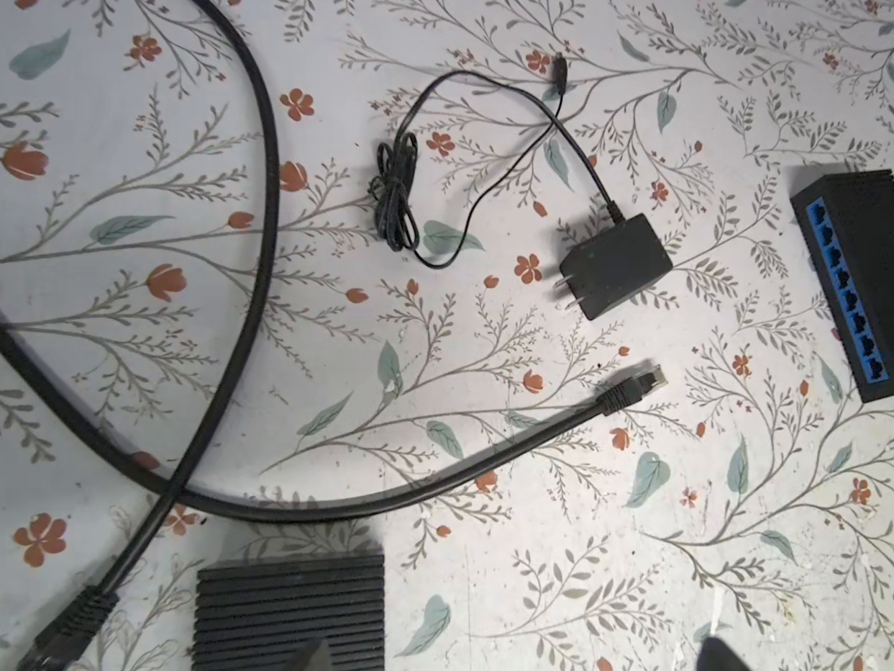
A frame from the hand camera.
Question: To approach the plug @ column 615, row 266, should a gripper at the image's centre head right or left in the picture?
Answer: right

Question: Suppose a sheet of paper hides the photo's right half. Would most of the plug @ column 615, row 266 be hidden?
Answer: yes

